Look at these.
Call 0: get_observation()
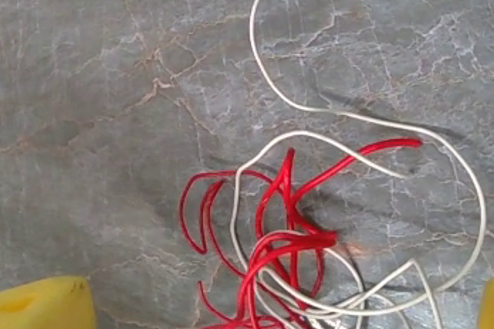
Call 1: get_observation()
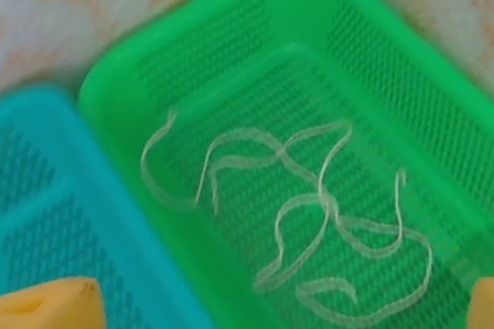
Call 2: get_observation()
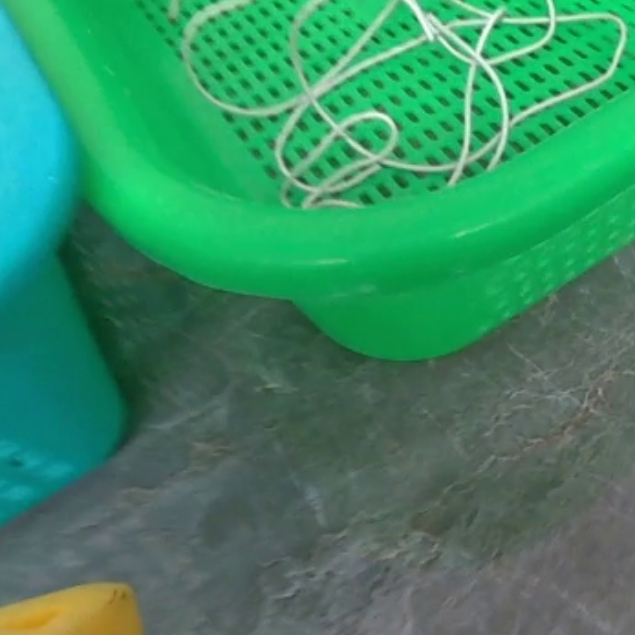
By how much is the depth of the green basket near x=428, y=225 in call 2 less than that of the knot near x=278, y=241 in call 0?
12.8 cm
